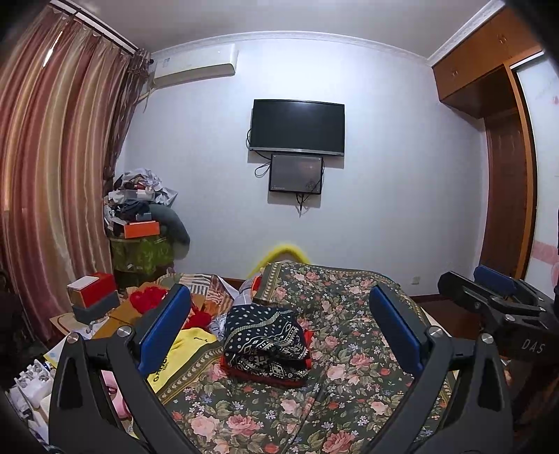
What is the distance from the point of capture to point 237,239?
1.753 meters

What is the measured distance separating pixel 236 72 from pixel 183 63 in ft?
1.764

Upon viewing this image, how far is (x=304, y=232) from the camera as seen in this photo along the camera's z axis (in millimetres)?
1712

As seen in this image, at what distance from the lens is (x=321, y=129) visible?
152.2cm

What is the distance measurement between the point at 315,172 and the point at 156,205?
1.249 meters

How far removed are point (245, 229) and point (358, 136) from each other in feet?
3.968

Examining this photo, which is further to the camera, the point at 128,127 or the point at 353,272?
the point at 128,127

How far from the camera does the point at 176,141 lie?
1663 millimetres

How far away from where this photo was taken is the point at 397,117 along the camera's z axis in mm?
1516

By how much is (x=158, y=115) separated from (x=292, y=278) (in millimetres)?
1930

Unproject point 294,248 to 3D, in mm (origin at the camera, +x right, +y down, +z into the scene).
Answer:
(116, 192, 1733)

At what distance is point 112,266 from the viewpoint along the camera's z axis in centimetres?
133.6

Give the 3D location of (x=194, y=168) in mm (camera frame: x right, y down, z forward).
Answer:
(-730, -486, 1689)

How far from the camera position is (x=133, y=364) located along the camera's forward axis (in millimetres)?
48

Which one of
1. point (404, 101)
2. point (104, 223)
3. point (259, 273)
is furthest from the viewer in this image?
point (404, 101)

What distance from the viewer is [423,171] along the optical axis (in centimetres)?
156.7

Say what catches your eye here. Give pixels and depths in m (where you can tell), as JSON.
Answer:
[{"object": "TV", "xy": [296, 127], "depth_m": 1.530}, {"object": "curtains", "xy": [51, 174]}, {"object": "folded dark navy patterned garment", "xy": [267, 344], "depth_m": 0.415}, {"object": "yellow garment", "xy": [174, 359], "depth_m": 0.430}, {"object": "cluttered stand", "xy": [139, 223], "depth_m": 1.272}, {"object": "wooden wardrobe", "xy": [507, 157]}]

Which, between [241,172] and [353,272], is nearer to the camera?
[353,272]
